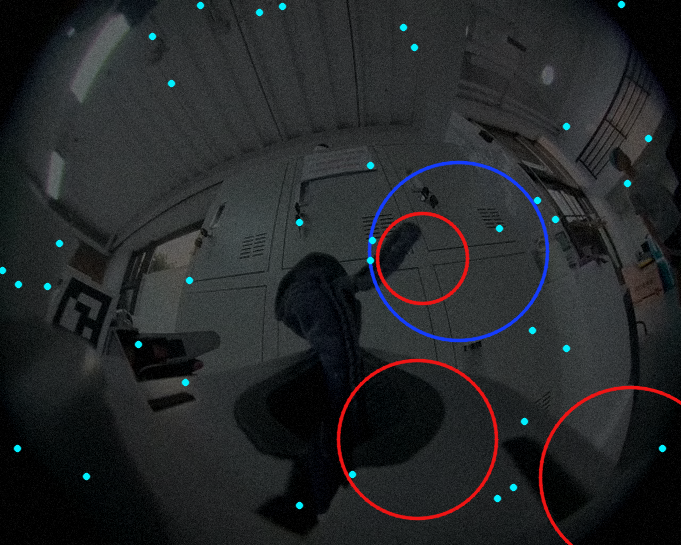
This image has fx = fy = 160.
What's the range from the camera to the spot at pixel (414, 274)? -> About 28 cm
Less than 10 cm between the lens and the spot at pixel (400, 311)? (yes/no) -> No
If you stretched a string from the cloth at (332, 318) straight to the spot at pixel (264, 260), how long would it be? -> About 29 cm
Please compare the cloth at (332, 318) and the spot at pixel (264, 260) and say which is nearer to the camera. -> The cloth at (332, 318)
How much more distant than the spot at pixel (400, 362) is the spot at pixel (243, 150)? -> About 117 cm
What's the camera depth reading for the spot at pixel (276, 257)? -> About 33 cm
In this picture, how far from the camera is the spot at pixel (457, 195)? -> About 34 cm
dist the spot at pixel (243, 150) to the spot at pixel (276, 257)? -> About 169 cm
